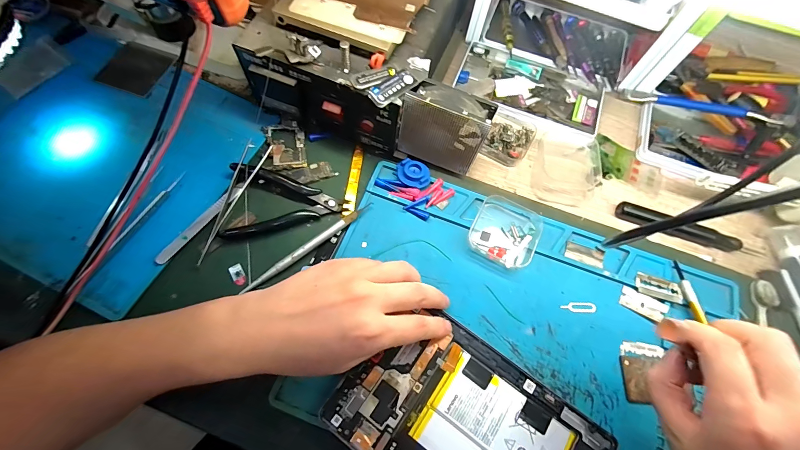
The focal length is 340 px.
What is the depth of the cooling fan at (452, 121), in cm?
33.0
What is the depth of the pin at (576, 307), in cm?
31.6
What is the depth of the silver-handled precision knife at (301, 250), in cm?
31.8
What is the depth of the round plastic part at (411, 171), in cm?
35.2
